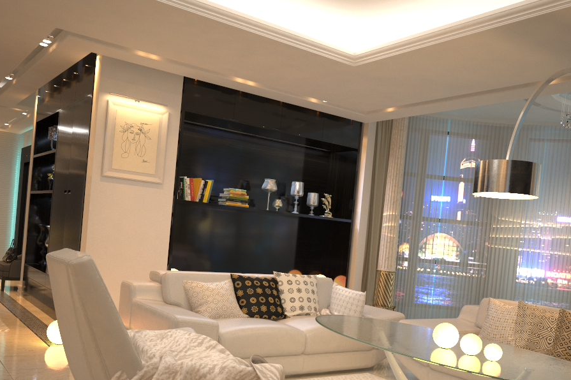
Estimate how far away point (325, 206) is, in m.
7.11
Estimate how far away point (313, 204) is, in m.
7.27
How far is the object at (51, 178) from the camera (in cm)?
724.9
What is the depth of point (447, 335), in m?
3.16
